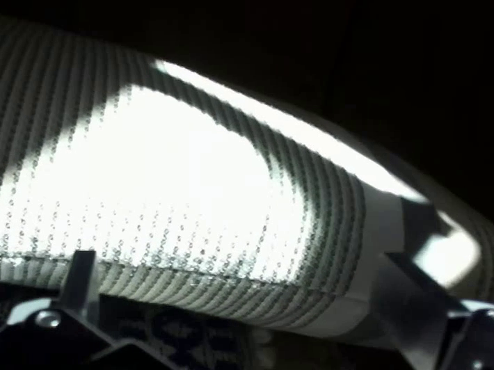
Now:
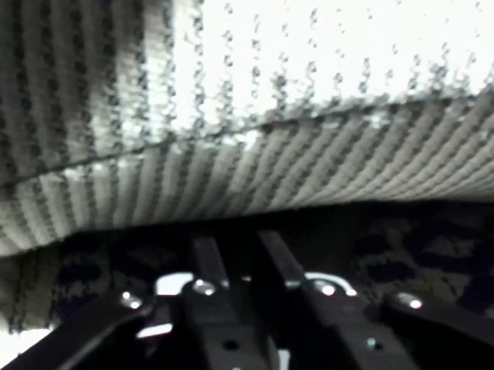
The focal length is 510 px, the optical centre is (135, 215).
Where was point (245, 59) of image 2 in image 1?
[16, 226]
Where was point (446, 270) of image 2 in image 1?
[165, 342]
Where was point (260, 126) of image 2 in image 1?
[23, 257]
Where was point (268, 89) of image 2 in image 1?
[28, 242]
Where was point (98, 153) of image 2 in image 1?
out of view
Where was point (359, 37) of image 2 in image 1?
[77, 229]
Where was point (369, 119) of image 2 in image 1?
hidden
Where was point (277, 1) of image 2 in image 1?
[38, 204]
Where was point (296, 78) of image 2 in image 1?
[42, 240]
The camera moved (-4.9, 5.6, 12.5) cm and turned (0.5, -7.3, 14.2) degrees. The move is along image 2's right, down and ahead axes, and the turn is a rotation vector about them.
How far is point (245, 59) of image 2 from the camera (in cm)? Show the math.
In image 1: (16, 226)
Lens distortion: small
Corrected for the turn = (16, 226) rotated by (-0.5, 7.3, -14.2) degrees = (89, 251)
Parallax in y = 251 − 59 = 192 px
Pixels from centre = 251 − 215 = 36 px
Depth = (focal length × move down − pixels from centre × move ahead) / parallax = (510 × 5.6 − 36 × 12.5) / 192 = (2856 − 450) / 192 = 2406 / 192 = 12.5 cm
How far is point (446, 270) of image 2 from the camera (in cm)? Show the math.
In image 1: (165, 342)
Lens distortion: small
Corrected for the turn = (165, 342) rotated by (-0.5, 7.3, -14.2) degrees = (262, 330)
Parallax in x = 262 − 446 = -184 px
Pixels from centre = 262 − 135 = 127 px
Depth = (focal length × move right − pixels from centre × move ahead) / parallax = (510 × (-4.9) − 127 × 12.5) / (-184) = (-2499 − 1587.5) / (-184) = -4086.5 / (-184) = 22.2 cm
